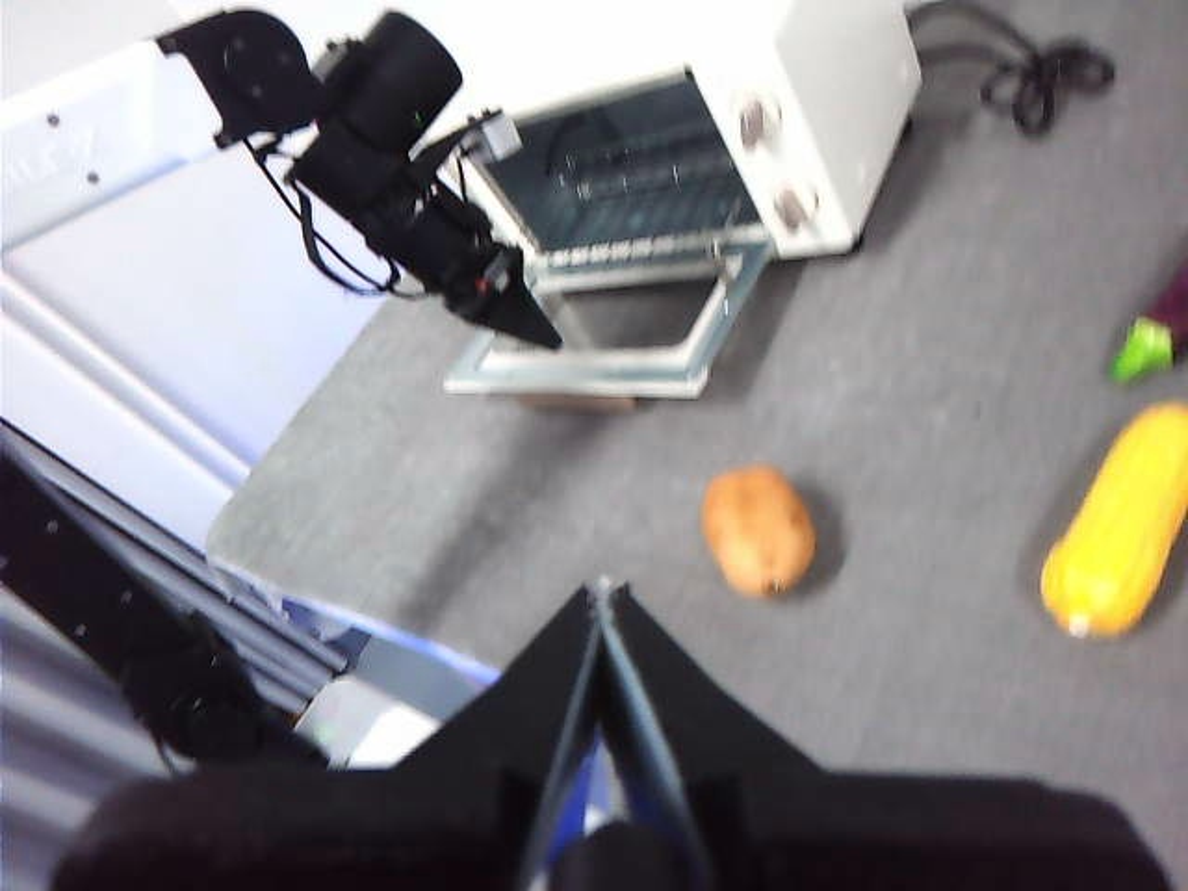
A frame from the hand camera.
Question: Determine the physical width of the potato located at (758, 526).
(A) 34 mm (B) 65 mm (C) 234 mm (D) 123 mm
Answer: (B)

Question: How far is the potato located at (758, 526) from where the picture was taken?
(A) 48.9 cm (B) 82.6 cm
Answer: (A)

